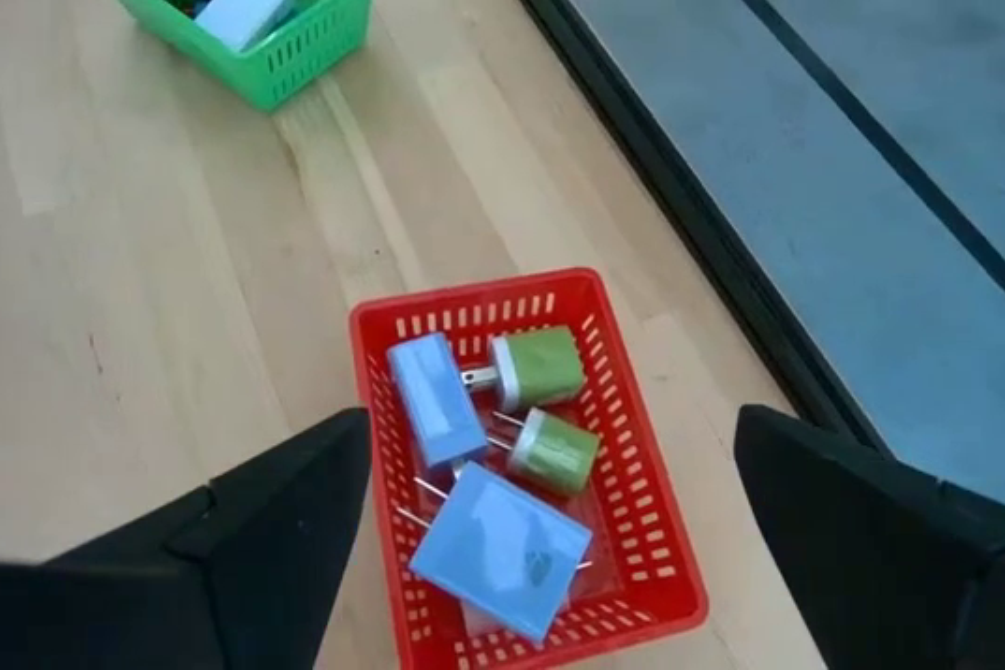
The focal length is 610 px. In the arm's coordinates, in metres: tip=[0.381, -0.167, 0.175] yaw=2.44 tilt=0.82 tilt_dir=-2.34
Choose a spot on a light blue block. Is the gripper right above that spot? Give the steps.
Light blue block: pixel (500, 551)
Where the gripper would land: (506, 537)
Error right in the picture: about -0.002 m
Error up in the picture: about -0.004 m
Picture right, in the arm's axes = (cos(yaw), sin(yaw)) = (cos(2.44), sin(2.44)) = (-0.764, 0.645)
Picture up, in the arm's axes = (-sin(yaw), cos(yaw)) = (-0.645, -0.764)
Move = error right * picture right + error up * picture up = -0.002 * (-0.764, 0.645) + (-0.004) * (-0.645, -0.764) = (0.004, 0.002) m
New position = tip + move = (0.381, -0.167) + (0.004, 0.002) = (0.385, -0.165) m
Distance to move = sqrt(0.004^2 + 0.002^2) = 0.004 m
Lined up (within 0.02 m)? 0.004 < 0.02, so yes
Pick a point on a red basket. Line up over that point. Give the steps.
Red basket: pixel (639, 596)
Where the gripper would land: (506, 537)
Error right in the picture: about 0.060 m
Error up in the picture: about -0.017 m
Picture right, in the arm's axes = (cos(yaw), sin(yaw)) = (cos(2.44), sin(2.44)) = (-0.764, 0.645)
Picture up, in the arm's axes = (-sin(yaw), cos(yaw)) = (-0.645, -0.764)
Move = error right * picture right + error up * picture up = 0.060 * (-0.764, 0.645) + (-0.017) * (-0.645, -0.764) = (-0.035, 0.052) m
New position = tip + move = (0.381, -0.167) + (-0.035, 0.052) = (0.346, -0.115) m
Distance to move = sqrt((-0.035)^2 + 0.052^2) = 0.063 m
Lined up before the move (within 0.02 m)? 0.063 >= 0.02, so no
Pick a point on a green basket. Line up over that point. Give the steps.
Green basket: pixel (279, 64)
Where the gripper would land: (506, 537)
Error right in the picture: about -0.129 m
Error up in the picture: about 0.259 m
Picture right, in the arm's axes = (cos(yaw), sin(yaw)) = (cos(2.44), sin(2.44)) = (-0.764, 0.645)
Picture up, in the arm's axes = (-sin(yaw), cos(yaw)) = (-0.645, -0.764)
Move = error right * picture right + error up * picture up = -0.129 * (-0.764, 0.645) + 0.259 * (-0.645, -0.764) = (-0.068, -0.281) m
New position = tip + move = (0.381, -0.167) + (-0.068, -0.281) = (0.313, -0.448) m
Distance to move = sqrt((-0.068)^2 + (-0.281)^2) = 0.289 m
Lined up before the move (within 0.02 m)? 0.289 >= 0.02, so no
